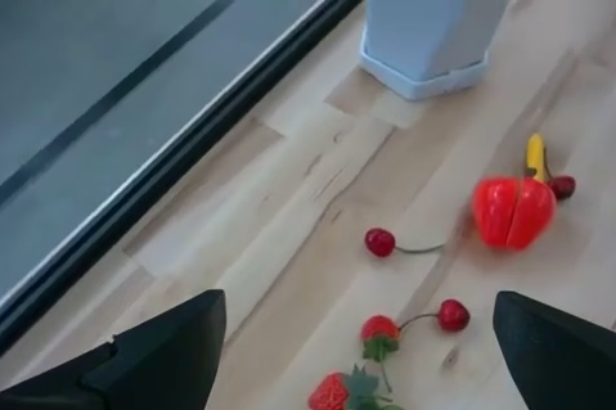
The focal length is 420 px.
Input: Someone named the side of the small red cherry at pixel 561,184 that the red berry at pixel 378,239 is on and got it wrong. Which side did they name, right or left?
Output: right
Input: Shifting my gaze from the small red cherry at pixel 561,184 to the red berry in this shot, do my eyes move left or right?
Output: left
